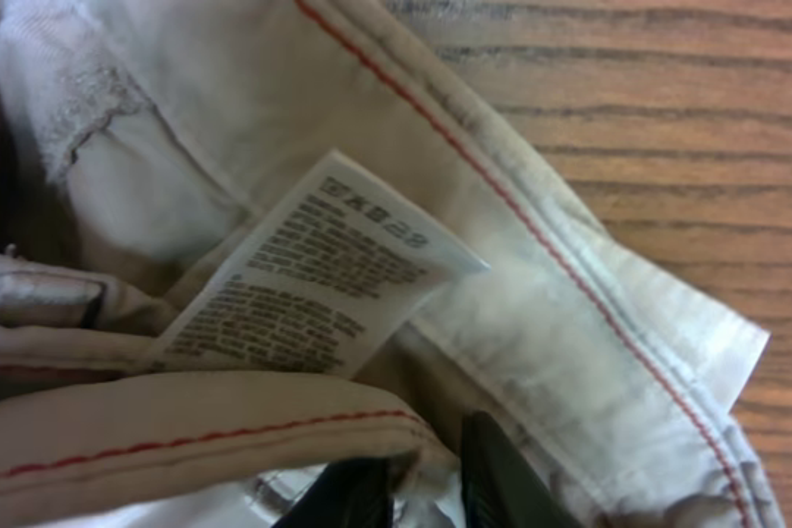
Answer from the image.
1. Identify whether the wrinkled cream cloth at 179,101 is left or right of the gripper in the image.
Left, no doubt.
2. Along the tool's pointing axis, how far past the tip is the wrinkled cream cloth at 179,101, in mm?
Still 28mm.
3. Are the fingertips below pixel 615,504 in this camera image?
No.
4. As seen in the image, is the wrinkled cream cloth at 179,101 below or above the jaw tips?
In the image, the wrinkled cream cloth at 179,101 is above the jaw tips.
